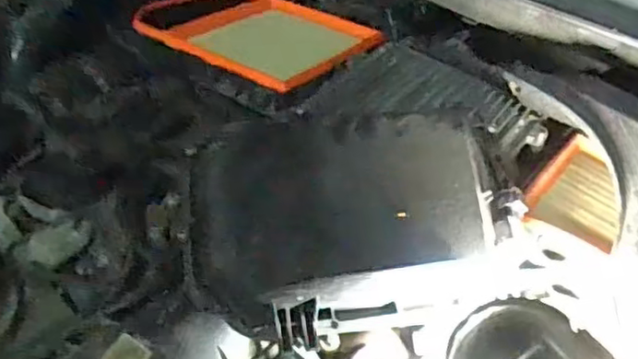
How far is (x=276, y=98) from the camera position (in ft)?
2.023

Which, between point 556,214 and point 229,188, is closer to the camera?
point 229,188

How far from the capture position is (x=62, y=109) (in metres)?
0.608

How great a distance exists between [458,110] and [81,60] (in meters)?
0.390

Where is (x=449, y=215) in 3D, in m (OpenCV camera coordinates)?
(0.089, 0.025, 0.433)

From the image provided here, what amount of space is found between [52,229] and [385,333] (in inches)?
10.28

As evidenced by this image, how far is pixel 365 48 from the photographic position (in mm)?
661

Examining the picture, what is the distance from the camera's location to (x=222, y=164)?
47.5 cm

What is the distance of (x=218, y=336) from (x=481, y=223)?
0.191 metres

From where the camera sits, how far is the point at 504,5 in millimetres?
549

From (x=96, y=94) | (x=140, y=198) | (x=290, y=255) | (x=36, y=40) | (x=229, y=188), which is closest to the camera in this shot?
(x=290, y=255)

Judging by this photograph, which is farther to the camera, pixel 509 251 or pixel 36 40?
pixel 36 40

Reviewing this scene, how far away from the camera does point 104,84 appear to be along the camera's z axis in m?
0.636

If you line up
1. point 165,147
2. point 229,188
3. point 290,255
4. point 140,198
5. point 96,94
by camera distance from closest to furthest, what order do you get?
point 290,255, point 229,188, point 140,198, point 165,147, point 96,94

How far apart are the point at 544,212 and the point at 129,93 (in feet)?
1.308

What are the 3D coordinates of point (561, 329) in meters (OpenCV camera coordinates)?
(0.130, 0.080, 0.334)

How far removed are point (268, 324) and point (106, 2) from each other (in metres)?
0.470

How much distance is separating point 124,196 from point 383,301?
8.71 inches

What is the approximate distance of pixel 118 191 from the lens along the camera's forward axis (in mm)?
503

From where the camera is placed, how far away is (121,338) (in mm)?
415

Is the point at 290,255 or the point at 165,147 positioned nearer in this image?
the point at 290,255

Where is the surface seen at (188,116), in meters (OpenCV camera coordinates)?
(-0.121, -0.059, 0.603)

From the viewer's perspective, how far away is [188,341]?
41.5 cm
